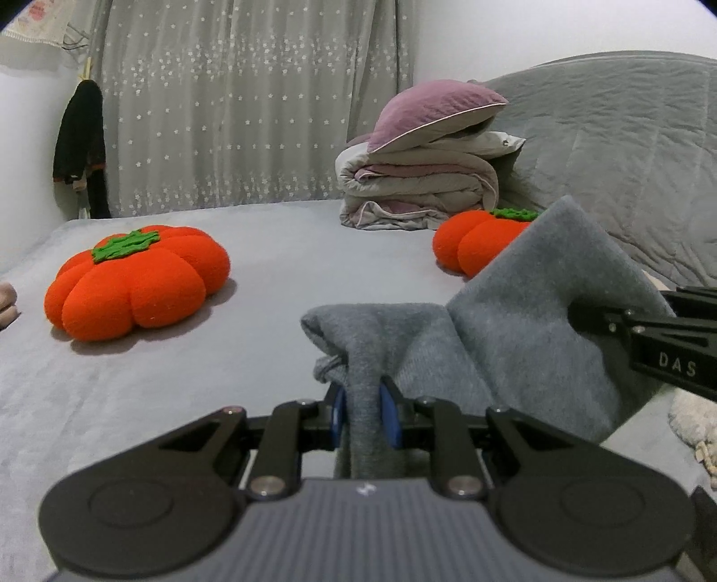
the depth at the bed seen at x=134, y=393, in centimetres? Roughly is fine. 32
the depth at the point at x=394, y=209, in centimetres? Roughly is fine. 99
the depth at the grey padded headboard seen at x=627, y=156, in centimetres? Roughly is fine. 58
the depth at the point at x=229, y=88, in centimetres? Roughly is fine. 181
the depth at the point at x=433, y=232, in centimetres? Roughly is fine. 97
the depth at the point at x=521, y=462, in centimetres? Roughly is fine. 6
